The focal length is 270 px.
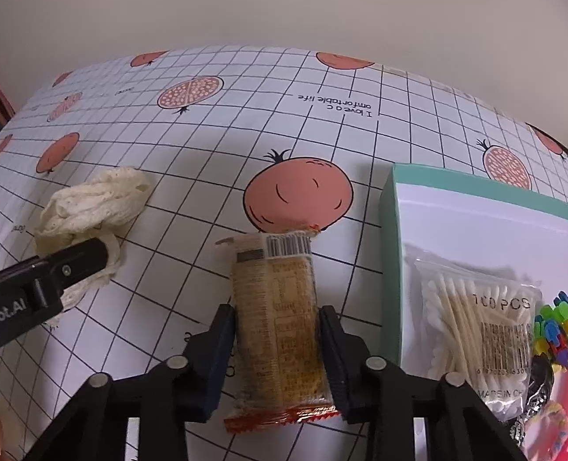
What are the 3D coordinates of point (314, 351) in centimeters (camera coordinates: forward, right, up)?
(10.4, 1.3, -5.0)

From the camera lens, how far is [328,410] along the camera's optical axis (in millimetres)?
95

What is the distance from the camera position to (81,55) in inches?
14.55

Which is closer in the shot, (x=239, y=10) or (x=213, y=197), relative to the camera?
(x=213, y=197)

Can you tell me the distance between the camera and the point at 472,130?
0.208m

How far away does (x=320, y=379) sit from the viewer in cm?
10.0

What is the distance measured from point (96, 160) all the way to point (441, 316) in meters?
0.297

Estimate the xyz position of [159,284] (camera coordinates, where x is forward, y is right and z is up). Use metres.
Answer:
(0.148, -0.074, -0.032)

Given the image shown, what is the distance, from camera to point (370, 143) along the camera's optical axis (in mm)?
196

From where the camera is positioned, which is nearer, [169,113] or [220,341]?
[220,341]

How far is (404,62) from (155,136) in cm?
31.2

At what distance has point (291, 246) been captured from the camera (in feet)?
0.410

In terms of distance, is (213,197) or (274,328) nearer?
(274,328)

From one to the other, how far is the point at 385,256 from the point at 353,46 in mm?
300

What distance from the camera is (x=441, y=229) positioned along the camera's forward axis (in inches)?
6.01

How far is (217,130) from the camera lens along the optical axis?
0.692 feet

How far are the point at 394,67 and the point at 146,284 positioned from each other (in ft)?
1.096

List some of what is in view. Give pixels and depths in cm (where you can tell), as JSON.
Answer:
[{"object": "smooth matt card box", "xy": [396, 239], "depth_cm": 12.3}, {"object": "clear shiny bag", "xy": [475, 327]}, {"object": "tablecloth", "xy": [356, 129], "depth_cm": 20.5}]
